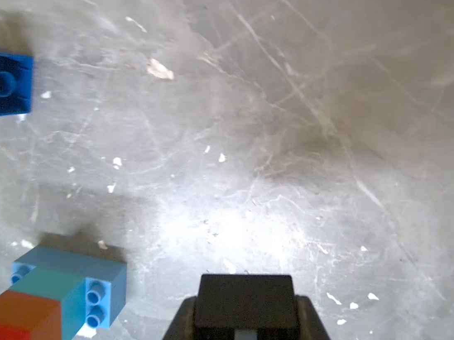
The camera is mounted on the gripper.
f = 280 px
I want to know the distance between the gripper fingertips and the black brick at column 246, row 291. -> 1.5 cm, roughly.
